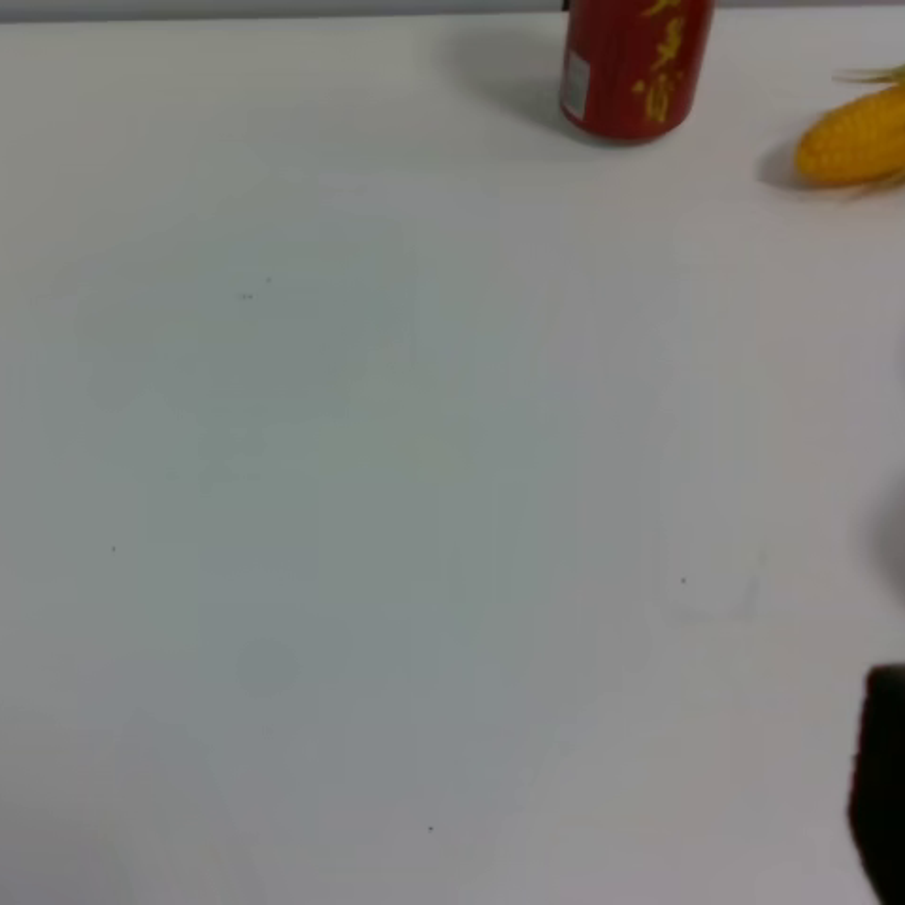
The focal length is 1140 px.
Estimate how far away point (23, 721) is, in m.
0.334
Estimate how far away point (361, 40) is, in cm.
56.0
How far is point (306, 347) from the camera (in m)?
0.428
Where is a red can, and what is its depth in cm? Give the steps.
Position in the image: (634, 51)
Endpoints: (564, 69), (698, 69)
Apparent size = 698 - 564 = 134 px
Physical size ≈ 5.4 cm
Distance from the camera = focal length · physical size / apparent size = 1140 · 5.4 / 134 = 45.9 cm
